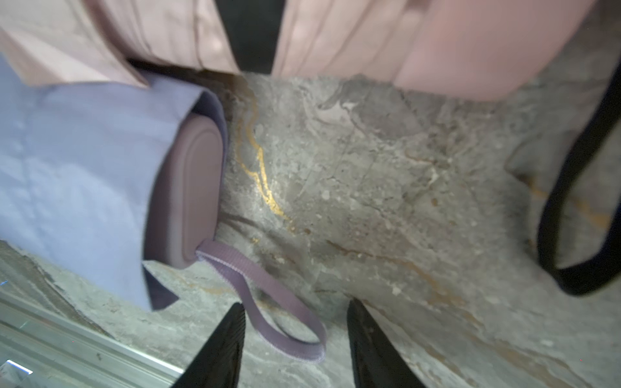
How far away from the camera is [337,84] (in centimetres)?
6.9

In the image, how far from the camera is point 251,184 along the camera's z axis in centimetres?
8.8

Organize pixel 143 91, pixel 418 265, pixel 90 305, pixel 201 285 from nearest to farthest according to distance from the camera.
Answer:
1. pixel 143 91
2. pixel 418 265
3. pixel 201 285
4. pixel 90 305

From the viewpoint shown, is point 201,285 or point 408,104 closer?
point 408,104

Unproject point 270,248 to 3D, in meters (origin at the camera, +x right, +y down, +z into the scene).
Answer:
(-0.012, 0.023, 0.096)

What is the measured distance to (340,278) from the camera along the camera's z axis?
9.3 cm

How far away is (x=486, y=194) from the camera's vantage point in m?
0.070

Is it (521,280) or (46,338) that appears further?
(46,338)

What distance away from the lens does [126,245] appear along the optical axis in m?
0.061

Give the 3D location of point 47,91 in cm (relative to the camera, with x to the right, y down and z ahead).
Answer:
(-7.1, -2.6, 6.1)

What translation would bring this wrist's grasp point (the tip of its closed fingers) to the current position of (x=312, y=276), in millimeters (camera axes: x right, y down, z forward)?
(5, -16, 0)

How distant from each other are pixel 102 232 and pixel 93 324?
0.472ft

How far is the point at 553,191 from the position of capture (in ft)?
0.198

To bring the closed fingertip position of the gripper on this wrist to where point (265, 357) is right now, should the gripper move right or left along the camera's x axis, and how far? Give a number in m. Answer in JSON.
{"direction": "left", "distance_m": 0.019}

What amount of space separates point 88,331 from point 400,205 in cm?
22.1

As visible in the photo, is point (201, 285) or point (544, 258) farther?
point (201, 285)

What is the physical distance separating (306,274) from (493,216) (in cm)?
7.1

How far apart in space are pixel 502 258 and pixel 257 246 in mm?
92

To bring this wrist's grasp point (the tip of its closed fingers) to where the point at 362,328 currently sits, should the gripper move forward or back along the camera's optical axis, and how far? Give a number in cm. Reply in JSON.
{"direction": "back", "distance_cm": 2.0}

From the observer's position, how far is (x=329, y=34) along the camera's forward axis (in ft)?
0.139

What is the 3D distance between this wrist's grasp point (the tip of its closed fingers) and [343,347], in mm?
30

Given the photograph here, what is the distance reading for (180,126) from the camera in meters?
0.060

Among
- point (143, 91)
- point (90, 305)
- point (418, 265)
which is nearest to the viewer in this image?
point (143, 91)

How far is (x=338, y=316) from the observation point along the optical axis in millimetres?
100

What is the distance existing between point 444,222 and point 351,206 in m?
0.032

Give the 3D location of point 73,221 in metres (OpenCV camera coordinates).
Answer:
(-0.065, 0.008, 0.063)

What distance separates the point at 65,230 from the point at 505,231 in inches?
5.45
